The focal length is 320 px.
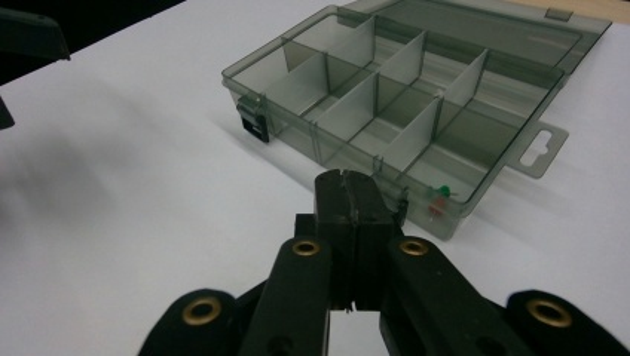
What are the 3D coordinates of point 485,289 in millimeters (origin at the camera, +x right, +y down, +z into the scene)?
(87, 58, 164)

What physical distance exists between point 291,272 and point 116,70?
0.378m

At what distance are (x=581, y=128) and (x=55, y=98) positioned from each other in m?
0.462

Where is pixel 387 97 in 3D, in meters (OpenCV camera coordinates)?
(0.051, -0.057, 0.227)

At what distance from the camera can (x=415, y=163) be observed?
217 millimetres

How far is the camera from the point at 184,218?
0.703ft

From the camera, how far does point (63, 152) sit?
0.272 m

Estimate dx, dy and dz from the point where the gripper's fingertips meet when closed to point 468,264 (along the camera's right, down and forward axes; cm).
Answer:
(7.4, 4.0, 6.1)

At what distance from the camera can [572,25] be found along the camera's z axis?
0.937 ft

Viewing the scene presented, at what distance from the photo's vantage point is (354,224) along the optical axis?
0.075 meters

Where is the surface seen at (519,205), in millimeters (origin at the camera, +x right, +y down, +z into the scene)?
(122, 17, 191)

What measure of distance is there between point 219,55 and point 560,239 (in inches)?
13.02

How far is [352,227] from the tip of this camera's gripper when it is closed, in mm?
38

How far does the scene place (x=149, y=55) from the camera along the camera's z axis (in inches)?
14.10

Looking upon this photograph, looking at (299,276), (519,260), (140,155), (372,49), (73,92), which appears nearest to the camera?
(299,276)

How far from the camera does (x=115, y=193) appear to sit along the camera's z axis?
23.6 centimetres

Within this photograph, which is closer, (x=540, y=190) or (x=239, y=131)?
(x=540, y=190)

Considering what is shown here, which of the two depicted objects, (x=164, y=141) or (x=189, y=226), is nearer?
(x=189, y=226)

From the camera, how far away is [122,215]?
0.222 m

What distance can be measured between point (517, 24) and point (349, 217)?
0.330 m

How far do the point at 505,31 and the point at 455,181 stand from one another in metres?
0.191

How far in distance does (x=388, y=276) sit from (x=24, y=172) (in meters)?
0.318

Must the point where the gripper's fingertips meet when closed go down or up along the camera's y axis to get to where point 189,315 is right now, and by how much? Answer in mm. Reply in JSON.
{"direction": "down", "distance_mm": 17}

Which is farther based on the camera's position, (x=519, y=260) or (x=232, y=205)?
(x=232, y=205)

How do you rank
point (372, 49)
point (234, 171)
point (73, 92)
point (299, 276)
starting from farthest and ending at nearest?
point (73, 92), point (372, 49), point (234, 171), point (299, 276)

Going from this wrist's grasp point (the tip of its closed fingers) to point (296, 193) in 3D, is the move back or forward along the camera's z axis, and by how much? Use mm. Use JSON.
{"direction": "forward", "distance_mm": 103}

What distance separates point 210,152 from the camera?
251 mm
